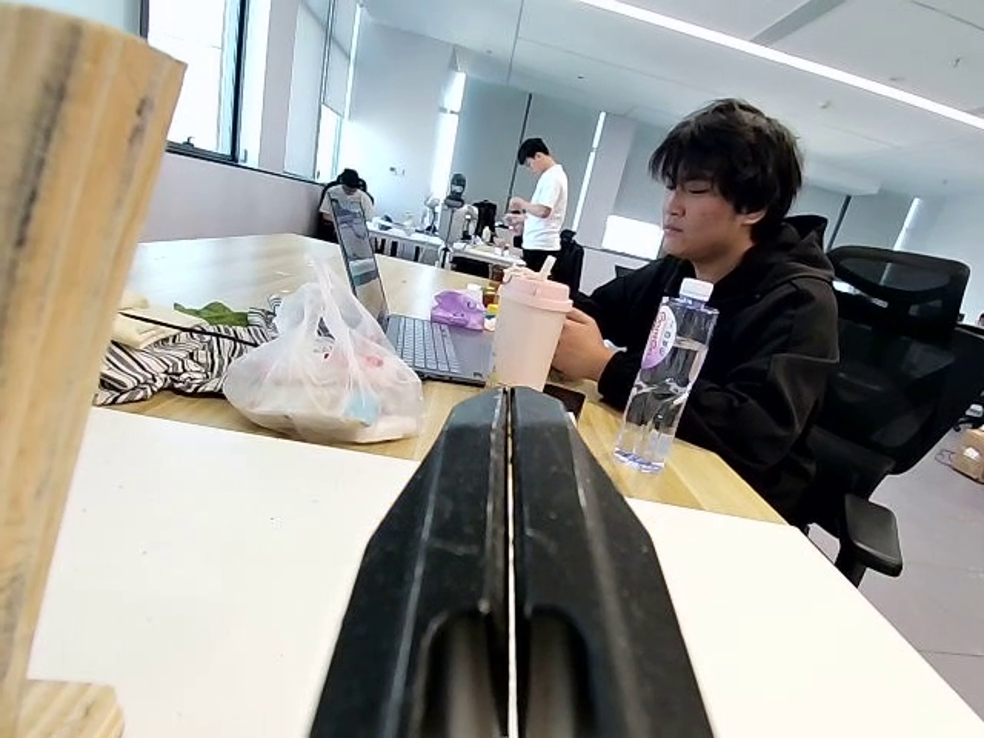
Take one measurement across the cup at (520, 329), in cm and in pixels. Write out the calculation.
Actual size ≈ 7.9 cm
Edges: (497, 326), (558, 334)
Size in pixels = √((558 − 497)² + (334 − 326)²) = 62 px
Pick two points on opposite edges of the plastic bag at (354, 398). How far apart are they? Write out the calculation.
Actual size ≈ 16.4 cm
Edges: (278, 335), (401, 437)
Size in pixels = √((401 − 278)² + (437 − 335)²) = 160 px
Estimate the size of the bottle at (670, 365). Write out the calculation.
Actual size ≈ 23.1 cm
Edges: (637, 468), (698, 281)
Size in pixels = √((698 − 637)² + (468 − 281)²) = 197 px
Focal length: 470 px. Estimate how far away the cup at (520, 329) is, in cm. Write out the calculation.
Distance from the camera = focal length × actual size / size in pixels = 470 × 7.9 / 62 = 59.9 cm
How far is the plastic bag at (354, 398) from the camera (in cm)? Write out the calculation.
Distance from the camera = focal length × actual size / size in pixels = 470 × 16.4 / 160 = 48.2 cm
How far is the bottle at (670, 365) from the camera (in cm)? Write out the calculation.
Distance from the camera = focal length × actual size / size in pixels = 470 × 23.1 / 197 = 55.1 cm
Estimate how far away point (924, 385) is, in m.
0.965
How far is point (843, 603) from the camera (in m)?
0.412
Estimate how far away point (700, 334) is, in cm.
51.9
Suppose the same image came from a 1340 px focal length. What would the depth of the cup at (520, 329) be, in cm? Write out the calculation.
Distance from the camera = focal length × actual size / size in pixels = 1340 × 7.9 / 62 = 170.7 cm
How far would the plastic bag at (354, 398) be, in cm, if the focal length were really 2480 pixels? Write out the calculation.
Distance from the camera = focal length × actual size / size in pixels = 2480 × 16.4 / 160 = 254.2 cm
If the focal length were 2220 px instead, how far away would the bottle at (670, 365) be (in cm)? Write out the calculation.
Distance from the camera = focal length × actual size / size in pixels = 2220 × 23.1 / 197 = 260.3 cm
